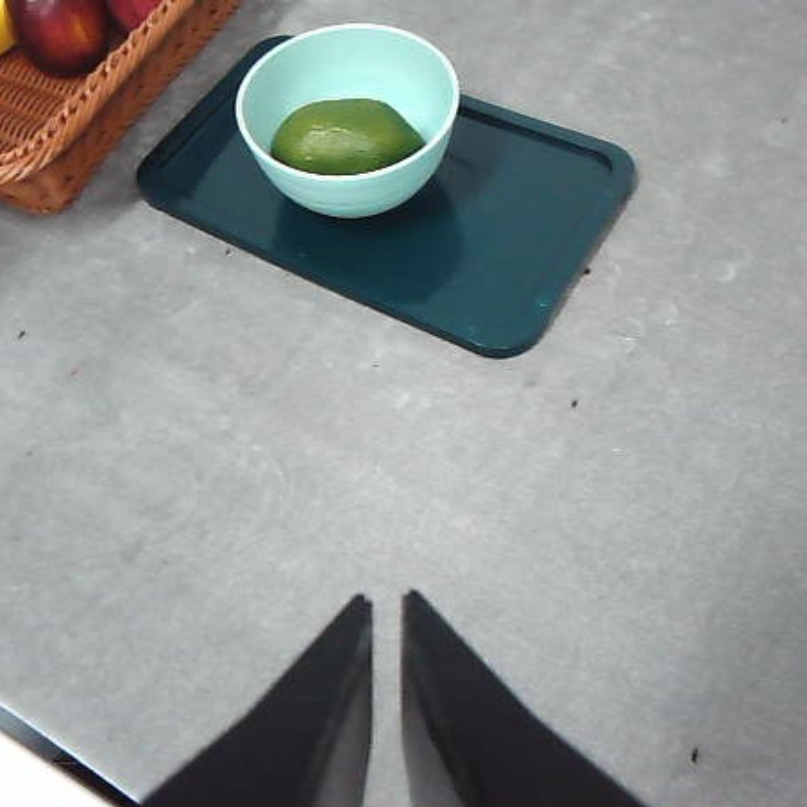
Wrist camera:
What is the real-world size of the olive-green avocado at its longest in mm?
80 mm
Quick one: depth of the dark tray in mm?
460 mm
